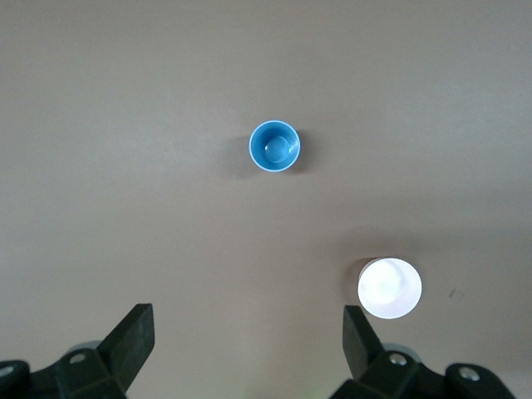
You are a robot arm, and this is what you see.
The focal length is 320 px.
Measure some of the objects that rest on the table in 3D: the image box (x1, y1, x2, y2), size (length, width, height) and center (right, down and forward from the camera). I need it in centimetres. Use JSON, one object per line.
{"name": "blue cup", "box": [249, 121, 300, 172], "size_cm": [8.3, 8.3, 8.8], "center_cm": [1.6, -9.2, 57.9]}

